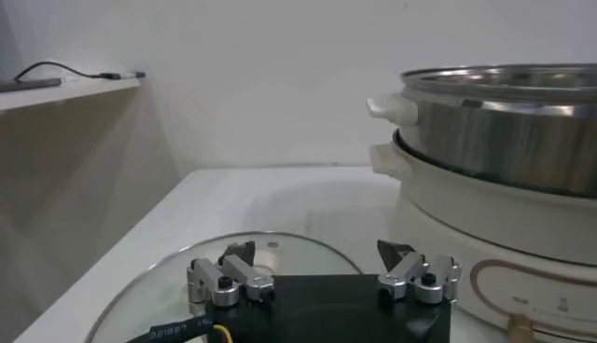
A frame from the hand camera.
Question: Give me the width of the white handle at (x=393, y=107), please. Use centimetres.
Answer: about 4.7 centimetres

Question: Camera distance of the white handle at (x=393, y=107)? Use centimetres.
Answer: about 30.7 centimetres

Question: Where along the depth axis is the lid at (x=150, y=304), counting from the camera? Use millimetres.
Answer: about 333 millimetres

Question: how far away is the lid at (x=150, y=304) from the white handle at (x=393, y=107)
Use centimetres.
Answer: about 33.3 centimetres

